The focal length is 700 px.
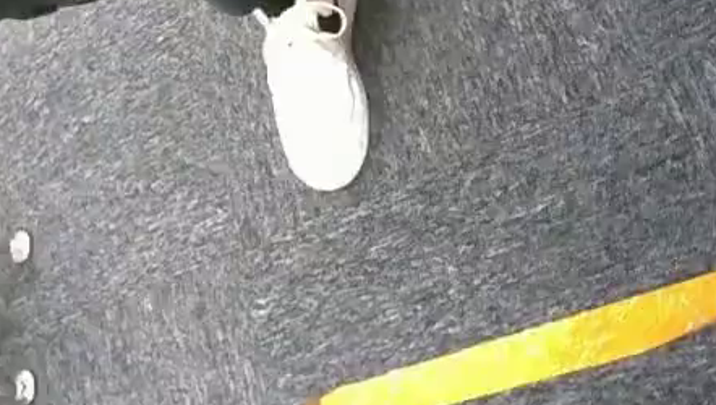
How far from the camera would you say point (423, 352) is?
2.158 ft

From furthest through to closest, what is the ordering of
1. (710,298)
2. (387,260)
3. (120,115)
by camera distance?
(120,115) → (387,260) → (710,298)

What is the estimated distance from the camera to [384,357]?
68.0 centimetres

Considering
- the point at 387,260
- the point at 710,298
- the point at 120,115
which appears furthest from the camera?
the point at 120,115

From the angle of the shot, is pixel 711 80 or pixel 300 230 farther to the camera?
pixel 300 230

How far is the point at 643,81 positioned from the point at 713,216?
122 millimetres

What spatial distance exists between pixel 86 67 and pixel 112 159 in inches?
6.51

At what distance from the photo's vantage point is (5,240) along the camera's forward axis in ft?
3.421

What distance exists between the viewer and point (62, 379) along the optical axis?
927 millimetres

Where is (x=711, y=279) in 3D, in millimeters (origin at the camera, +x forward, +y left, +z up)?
(539, -266, -57)

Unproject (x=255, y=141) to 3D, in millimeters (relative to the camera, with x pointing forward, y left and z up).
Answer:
(802, 120, 72)

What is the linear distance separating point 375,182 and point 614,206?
0.233m

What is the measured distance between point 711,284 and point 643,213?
0.234 ft

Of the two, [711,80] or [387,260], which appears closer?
[711,80]

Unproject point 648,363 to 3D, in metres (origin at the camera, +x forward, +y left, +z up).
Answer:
(0.556, -0.223, -0.123)

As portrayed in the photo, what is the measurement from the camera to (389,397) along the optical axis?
0.672 metres

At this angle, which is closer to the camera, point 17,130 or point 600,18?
point 600,18

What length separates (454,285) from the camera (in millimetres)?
650

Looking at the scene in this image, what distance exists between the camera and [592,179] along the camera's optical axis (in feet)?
1.950

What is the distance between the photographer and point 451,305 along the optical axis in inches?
25.59

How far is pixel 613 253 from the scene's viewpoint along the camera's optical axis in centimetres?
57.9

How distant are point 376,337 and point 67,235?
1.686 feet

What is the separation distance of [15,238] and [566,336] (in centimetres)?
81.5
